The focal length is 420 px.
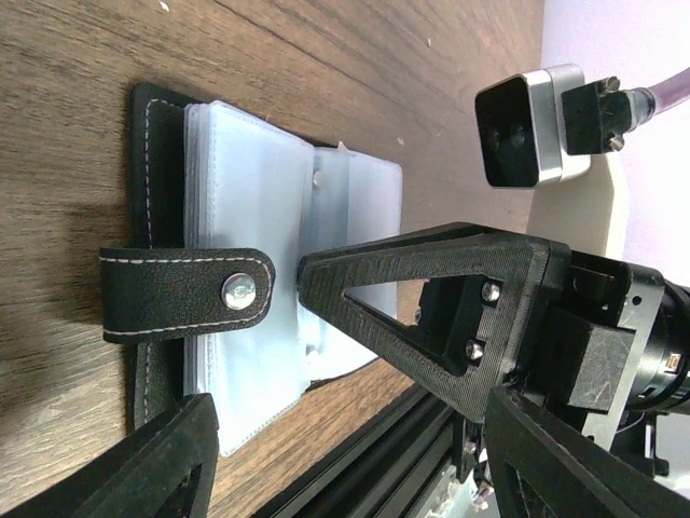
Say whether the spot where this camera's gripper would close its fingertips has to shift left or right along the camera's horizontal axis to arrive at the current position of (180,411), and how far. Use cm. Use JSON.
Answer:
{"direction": "left", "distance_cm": 3.3}

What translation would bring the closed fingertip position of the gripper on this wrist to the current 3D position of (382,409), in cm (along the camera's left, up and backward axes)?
(-1.9, -5.3, -15.8)

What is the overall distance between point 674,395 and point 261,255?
16.5 cm

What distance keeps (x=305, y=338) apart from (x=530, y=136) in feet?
0.369

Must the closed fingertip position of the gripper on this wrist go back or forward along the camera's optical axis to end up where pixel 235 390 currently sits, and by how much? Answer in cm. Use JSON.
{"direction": "forward", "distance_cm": 3.2}

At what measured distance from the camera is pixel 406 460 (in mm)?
283

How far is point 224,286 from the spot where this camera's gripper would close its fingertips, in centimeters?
4.5

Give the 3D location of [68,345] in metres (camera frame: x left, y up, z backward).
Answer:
(0.067, -0.020, -0.100)

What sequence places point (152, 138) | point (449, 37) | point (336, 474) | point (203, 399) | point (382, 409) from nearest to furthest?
point (203, 399), point (152, 138), point (336, 474), point (382, 409), point (449, 37)

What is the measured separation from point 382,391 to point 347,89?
0.165 metres

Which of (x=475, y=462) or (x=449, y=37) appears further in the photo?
(x=475, y=462)

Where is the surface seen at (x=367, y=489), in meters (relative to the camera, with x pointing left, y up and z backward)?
(-0.010, -0.130, -0.241)

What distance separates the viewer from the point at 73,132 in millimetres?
97

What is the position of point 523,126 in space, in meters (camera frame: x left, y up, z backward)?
(-0.064, 0.050, -0.155)

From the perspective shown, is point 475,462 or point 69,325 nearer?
point 69,325

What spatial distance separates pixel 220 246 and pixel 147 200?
0.023 metres

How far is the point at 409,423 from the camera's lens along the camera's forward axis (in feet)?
0.957

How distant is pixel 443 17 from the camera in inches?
11.31

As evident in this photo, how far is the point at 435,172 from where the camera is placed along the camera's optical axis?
29.2 cm

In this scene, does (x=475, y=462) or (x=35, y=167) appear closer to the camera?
(x=35, y=167)

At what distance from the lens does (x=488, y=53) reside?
38.6 centimetres

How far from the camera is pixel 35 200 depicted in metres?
0.092

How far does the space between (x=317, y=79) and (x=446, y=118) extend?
6.26 inches

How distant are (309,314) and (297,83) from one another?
3.54 inches

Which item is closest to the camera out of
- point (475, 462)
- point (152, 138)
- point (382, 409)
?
point (152, 138)

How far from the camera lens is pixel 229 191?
0.122 m

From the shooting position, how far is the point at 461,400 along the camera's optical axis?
14.0 cm
